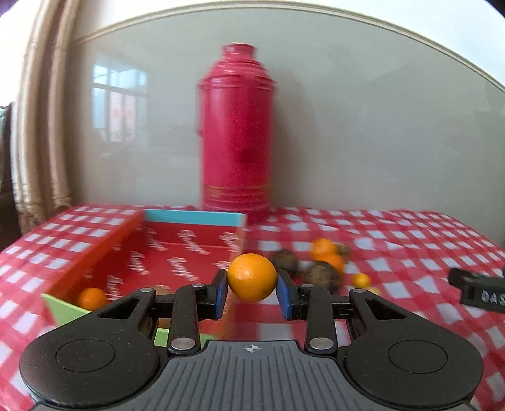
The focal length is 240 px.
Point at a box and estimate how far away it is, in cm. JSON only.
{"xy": [176, 248], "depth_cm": 34.8}
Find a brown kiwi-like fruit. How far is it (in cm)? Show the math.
Position in the image: (283, 259)
Edges: (272, 253), (298, 268)
Apparent size = √((298 - 272)² + (268 - 253)²) = 30 px
Physical size ≈ 3.8 cm
Depth = focal length × physical size / apparent size = 240 × 3.8 / 30 = 30.4 cm
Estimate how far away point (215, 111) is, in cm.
37.8
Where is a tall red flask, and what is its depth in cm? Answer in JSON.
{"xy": [237, 87], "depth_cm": 35.2}
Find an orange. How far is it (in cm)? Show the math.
Position in the image: (251, 273)
Edges: (252, 253), (252, 302)
Apparent size = 302 - 253 = 49 px
Physical size ≈ 2.9 cm
Depth = focal length × physical size / apparent size = 240 × 2.9 / 49 = 14.2 cm
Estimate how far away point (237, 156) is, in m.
0.393
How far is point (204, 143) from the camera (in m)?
0.419
